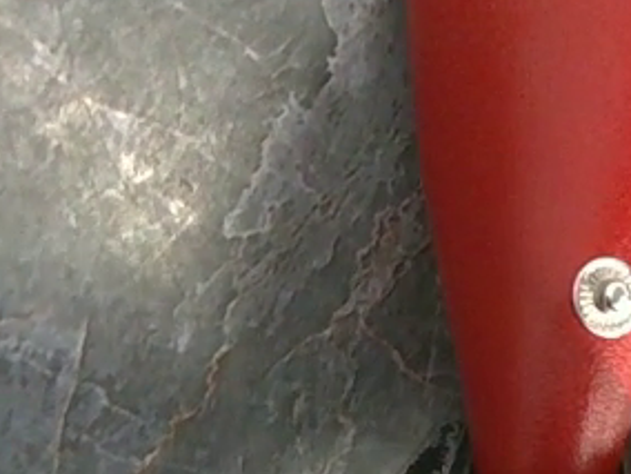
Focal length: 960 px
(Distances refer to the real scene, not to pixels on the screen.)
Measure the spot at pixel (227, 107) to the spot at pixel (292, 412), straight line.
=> 1.7 inches
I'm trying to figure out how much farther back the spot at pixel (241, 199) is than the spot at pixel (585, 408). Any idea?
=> 0.9 inches
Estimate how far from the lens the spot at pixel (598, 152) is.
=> 4.3 inches
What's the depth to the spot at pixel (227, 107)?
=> 5.0 inches
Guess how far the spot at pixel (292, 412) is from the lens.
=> 5.5 inches
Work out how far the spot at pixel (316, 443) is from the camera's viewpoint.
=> 5.6 inches
